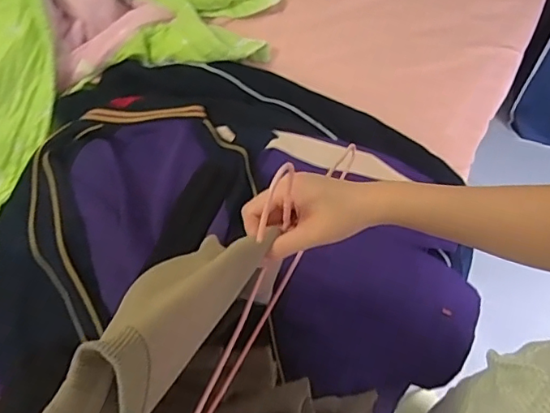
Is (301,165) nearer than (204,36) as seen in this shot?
Yes

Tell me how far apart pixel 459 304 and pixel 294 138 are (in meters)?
0.37

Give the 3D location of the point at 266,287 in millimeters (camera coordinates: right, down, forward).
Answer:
(-6, 78, 534)

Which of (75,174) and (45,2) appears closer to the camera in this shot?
(75,174)

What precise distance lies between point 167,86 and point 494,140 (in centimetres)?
104.1

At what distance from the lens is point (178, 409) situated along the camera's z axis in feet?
1.97

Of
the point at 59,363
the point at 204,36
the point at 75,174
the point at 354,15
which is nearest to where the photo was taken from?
the point at 59,363

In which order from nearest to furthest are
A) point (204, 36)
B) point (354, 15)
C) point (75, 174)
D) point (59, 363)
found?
point (59, 363), point (75, 174), point (204, 36), point (354, 15)

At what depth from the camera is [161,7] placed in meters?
1.01

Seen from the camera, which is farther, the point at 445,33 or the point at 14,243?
the point at 445,33

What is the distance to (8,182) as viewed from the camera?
0.93 metres

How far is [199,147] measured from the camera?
2.718ft

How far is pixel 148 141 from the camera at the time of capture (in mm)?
852

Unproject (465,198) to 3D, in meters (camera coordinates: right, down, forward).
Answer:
(0.162, -0.008, 0.419)

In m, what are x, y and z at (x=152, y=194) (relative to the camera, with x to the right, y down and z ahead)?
(-0.186, -0.025, 0.816)

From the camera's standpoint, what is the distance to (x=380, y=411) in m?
0.78

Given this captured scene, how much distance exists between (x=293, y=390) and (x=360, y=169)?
0.34 meters

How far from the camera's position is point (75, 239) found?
2.605 ft

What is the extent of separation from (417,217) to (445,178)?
474 millimetres

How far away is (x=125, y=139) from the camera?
871mm

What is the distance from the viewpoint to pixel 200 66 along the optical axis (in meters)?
0.93

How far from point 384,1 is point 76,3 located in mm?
620

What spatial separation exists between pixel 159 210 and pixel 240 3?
487 millimetres
